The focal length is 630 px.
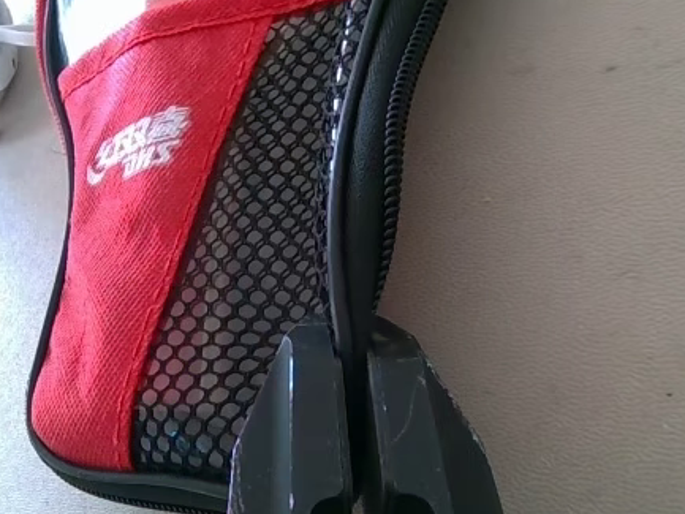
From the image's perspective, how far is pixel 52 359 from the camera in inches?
6.33

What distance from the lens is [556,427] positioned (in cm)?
11.3

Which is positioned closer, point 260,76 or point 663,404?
point 663,404

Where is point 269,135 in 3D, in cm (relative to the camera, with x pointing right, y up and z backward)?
(-1.7, 2.8, -14.4)

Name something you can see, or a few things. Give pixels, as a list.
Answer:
- mesh [247, 287]

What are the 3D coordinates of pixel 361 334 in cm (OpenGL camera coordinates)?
(0.3, -1.4, -10.9)

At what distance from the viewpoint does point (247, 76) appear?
0.498 feet

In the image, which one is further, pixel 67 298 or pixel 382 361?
pixel 67 298

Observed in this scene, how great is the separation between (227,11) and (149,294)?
0.245ft

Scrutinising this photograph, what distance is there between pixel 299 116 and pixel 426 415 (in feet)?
0.258

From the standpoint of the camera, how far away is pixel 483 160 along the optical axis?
140mm

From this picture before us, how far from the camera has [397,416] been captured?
9.1 centimetres

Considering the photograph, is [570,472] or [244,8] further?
[244,8]

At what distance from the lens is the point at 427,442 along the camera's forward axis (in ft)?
0.286

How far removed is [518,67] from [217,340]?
0.090 meters

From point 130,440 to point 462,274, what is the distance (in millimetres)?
82

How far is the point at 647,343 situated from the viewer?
0.362 feet

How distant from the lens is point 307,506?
76 mm
